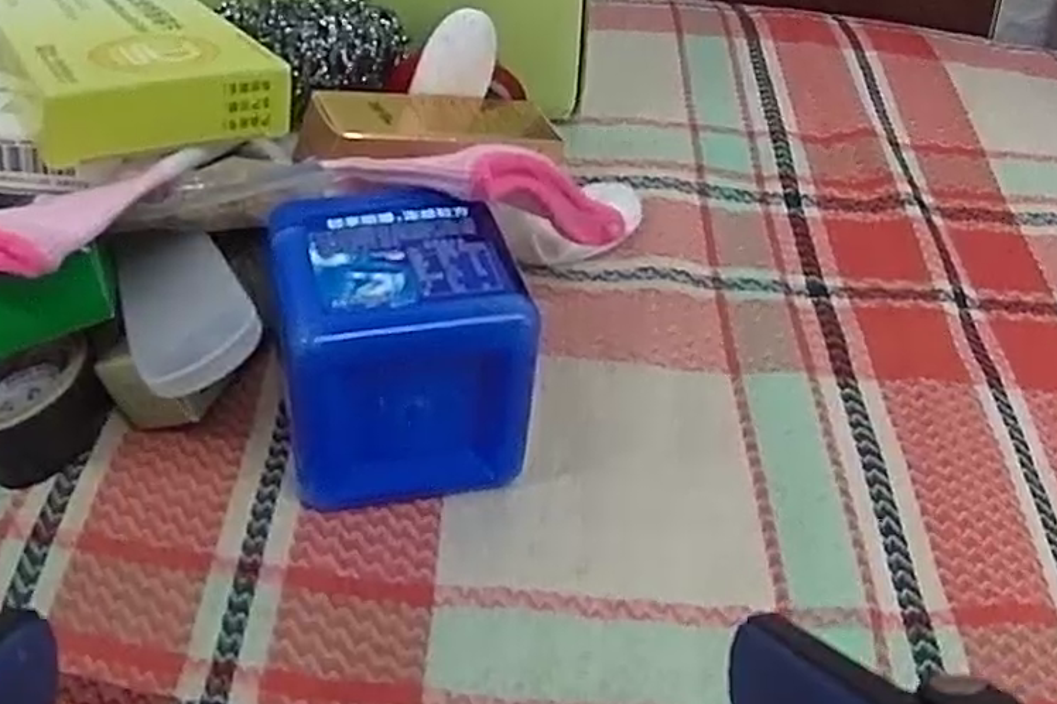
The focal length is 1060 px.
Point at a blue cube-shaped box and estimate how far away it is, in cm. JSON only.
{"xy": [404, 313], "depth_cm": 21.5}
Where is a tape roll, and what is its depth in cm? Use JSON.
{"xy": [36, 414], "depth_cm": 24.1}
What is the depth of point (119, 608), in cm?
22.0
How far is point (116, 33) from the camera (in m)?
0.282
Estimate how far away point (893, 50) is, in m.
0.422
